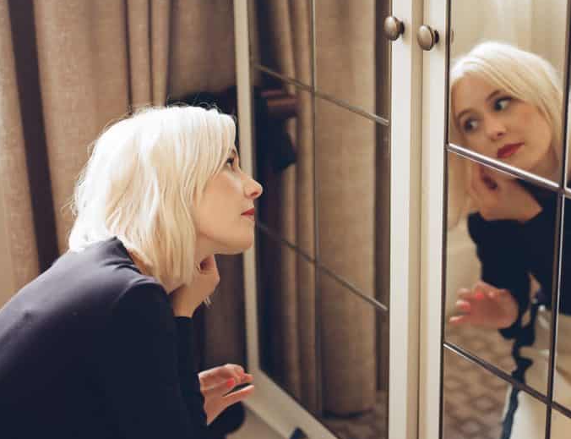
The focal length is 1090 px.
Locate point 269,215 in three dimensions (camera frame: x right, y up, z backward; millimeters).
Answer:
(-31, 9, -2199)

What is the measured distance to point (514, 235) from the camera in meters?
1.68

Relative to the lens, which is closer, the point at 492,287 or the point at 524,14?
the point at 524,14

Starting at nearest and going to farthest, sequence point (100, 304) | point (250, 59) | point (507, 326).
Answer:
point (100, 304) < point (507, 326) < point (250, 59)

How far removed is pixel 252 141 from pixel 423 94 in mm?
545

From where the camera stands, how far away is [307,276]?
2.12 metres

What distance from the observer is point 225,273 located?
7.72ft

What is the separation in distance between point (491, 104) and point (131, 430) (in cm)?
69

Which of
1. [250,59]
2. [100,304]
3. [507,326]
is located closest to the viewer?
[100,304]

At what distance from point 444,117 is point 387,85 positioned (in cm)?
15

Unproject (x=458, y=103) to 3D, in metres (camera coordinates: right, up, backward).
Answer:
(0.26, 0.17, -1.62)

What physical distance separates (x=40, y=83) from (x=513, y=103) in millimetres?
913

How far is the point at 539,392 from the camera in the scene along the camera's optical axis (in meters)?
1.62

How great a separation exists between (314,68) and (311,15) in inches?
3.7

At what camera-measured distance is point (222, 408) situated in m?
1.69

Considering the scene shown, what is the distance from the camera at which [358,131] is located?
1.88 m

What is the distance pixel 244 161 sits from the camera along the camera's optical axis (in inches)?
85.7

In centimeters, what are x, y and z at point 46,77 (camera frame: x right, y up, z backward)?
(-44, 26, -201)

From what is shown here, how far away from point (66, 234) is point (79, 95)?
281 millimetres

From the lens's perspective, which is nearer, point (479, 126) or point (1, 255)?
point (479, 126)

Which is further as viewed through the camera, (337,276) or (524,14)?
(337,276)

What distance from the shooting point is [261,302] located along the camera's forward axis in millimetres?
2293

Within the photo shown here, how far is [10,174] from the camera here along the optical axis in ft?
6.70
